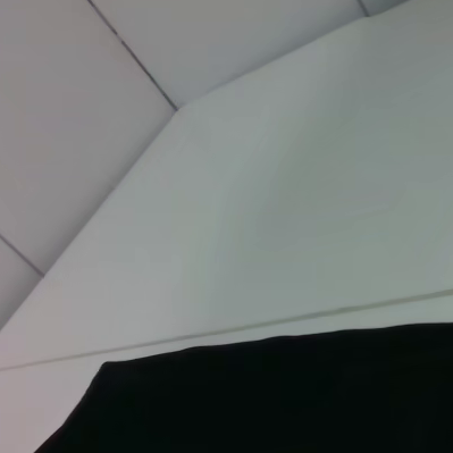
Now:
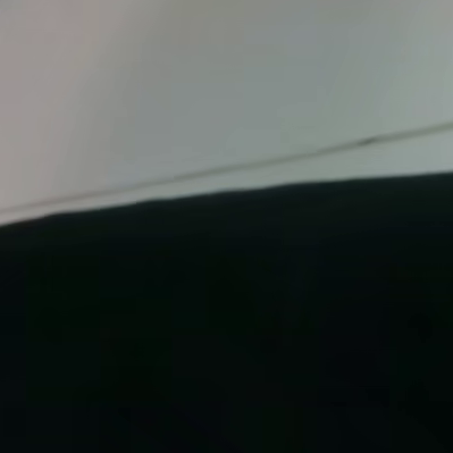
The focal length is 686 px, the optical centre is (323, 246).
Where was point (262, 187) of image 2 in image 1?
[383, 327]
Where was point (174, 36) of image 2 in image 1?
[298, 186]
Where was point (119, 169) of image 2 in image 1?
[250, 307]
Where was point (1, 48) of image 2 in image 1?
[145, 196]
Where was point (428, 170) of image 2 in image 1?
out of view
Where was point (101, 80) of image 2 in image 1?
[233, 225]
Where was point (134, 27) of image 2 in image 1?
[262, 178]
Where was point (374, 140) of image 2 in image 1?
out of view
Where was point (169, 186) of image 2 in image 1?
[296, 324]
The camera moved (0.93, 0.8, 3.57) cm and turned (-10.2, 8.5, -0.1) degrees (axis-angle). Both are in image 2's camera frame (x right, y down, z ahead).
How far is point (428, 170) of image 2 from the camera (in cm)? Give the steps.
In image 1: out of view, so can't triangulate
Estimated depth ≈ 36.9 cm
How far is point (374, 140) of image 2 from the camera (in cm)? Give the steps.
In image 1: out of view, so can't triangulate
Estimated depth ≈ 40.8 cm
